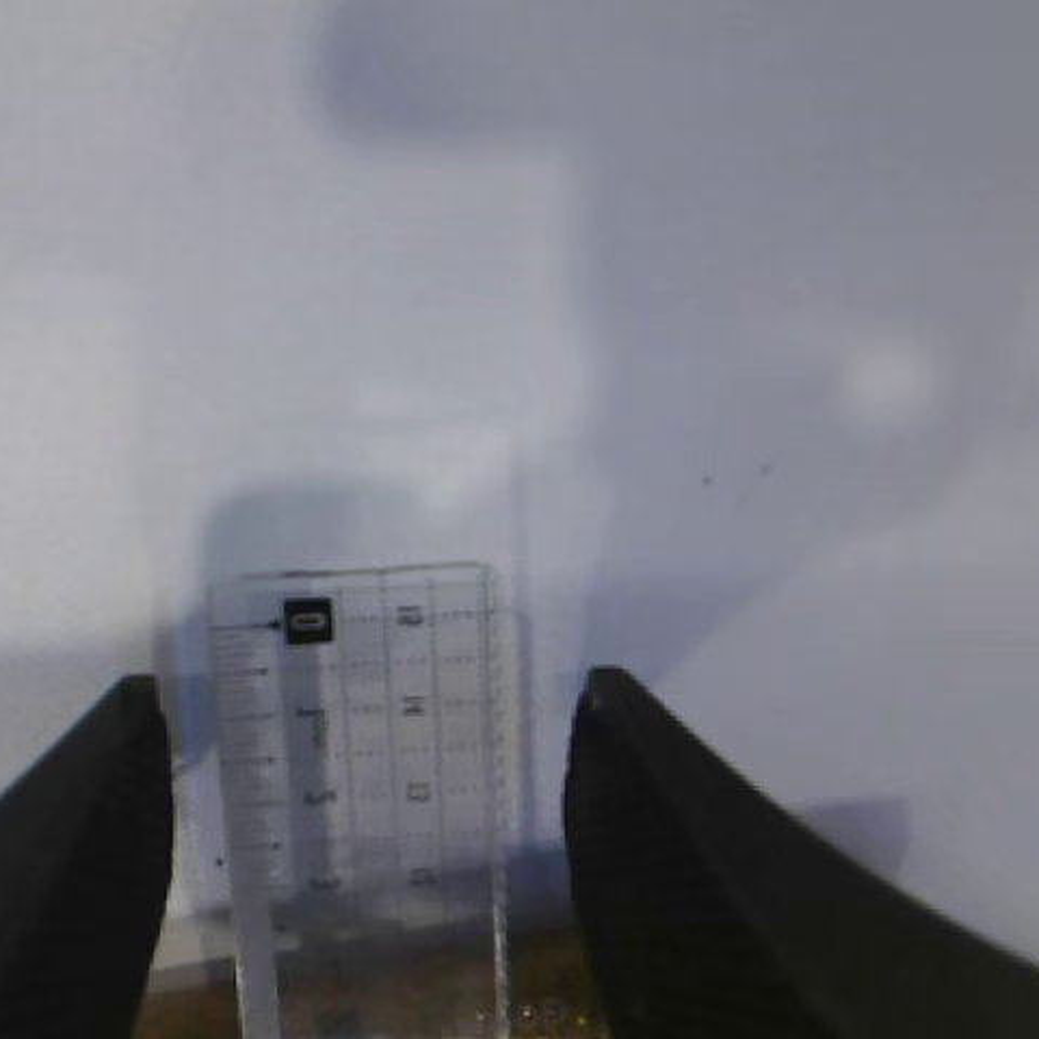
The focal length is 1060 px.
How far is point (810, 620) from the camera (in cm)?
13.1
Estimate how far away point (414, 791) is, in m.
0.124
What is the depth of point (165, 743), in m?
0.111
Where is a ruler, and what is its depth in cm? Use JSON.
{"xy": [356, 676], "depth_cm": 11.9}
